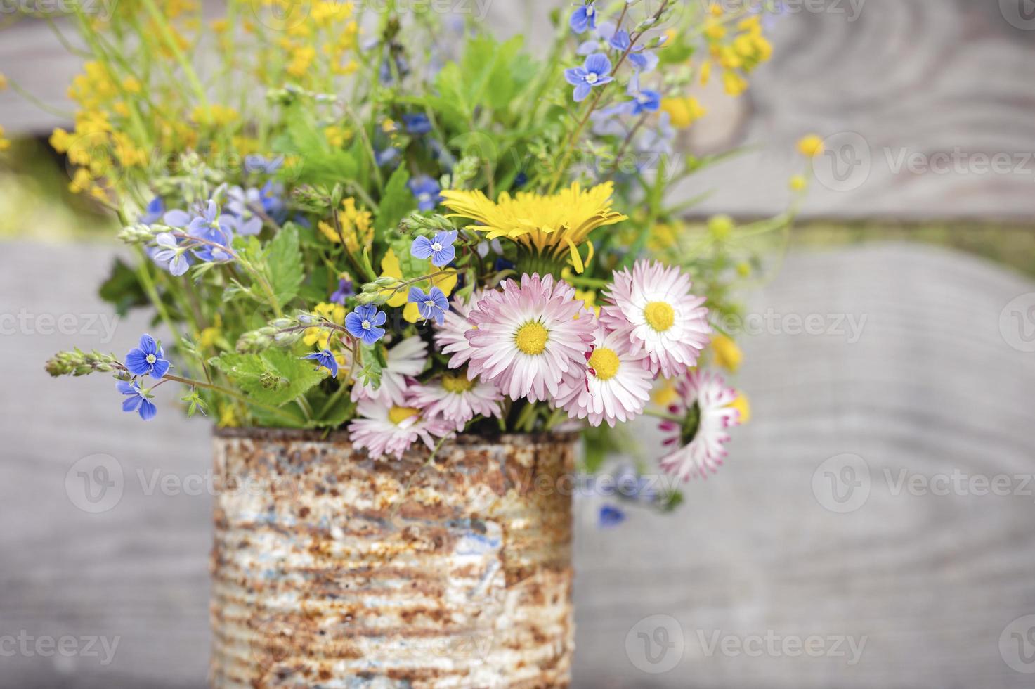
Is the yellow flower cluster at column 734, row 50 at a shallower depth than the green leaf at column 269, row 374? nope
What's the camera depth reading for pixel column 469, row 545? approximately 26.4cm
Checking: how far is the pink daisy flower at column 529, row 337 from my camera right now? approximately 23.7cm
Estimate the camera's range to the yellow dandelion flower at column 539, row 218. approximately 23.8cm
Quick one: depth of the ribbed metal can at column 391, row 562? approximately 26.1cm
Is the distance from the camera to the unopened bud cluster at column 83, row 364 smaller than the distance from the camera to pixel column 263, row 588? yep
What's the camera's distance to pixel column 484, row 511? approximately 26.5cm
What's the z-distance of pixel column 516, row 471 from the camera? approximately 26.9cm
